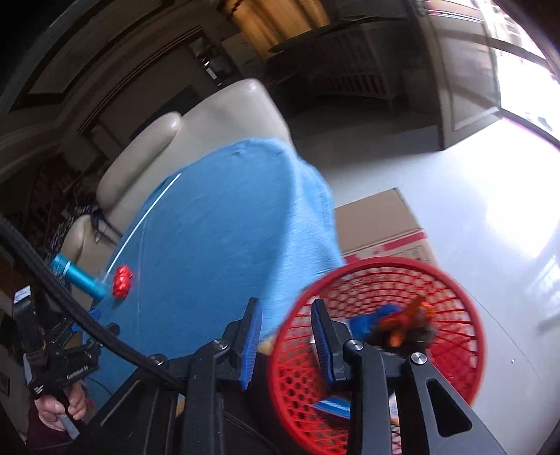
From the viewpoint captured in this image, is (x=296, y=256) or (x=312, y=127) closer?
(x=296, y=256)

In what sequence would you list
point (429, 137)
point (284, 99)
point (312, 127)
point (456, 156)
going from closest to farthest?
point (456, 156), point (429, 137), point (312, 127), point (284, 99)

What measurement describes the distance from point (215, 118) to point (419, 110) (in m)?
1.561

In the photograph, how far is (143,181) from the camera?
739mm

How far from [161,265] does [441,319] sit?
0.482 metres

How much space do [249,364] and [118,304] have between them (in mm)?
537

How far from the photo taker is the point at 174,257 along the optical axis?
37.8cm

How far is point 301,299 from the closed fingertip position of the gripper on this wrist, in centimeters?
12.8

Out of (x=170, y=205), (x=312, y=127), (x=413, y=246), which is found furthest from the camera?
(x=312, y=127)

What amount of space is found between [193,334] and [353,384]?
237mm

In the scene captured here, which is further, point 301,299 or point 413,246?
point 413,246

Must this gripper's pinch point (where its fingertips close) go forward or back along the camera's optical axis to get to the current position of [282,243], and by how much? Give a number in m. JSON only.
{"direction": "forward", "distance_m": 0.131}

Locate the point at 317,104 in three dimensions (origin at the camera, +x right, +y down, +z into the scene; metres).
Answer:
(0.416, -1.753, 2.213)

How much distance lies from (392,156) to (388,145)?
148 millimetres

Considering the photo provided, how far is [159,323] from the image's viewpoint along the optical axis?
0.287m

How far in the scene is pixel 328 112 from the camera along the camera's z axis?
6.294 feet

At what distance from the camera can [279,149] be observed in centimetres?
42.4

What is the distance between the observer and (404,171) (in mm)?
1015

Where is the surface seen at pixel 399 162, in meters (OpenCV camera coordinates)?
(0.683, -0.499, 1.069)

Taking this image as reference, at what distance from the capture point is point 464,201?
2.404 feet

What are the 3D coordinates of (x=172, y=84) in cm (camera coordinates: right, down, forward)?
(-229.9, -333.9, 301.8)

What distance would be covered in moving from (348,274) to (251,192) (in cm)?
22.0

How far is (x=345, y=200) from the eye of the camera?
3.689ft

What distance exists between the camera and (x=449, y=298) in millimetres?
181

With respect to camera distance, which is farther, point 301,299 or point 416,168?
point 416,168

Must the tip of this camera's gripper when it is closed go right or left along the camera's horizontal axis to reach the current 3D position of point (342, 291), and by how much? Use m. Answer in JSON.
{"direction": "right", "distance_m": 0.076}

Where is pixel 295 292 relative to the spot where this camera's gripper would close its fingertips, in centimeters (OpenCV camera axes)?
(1.2, 1.7, 11.9)
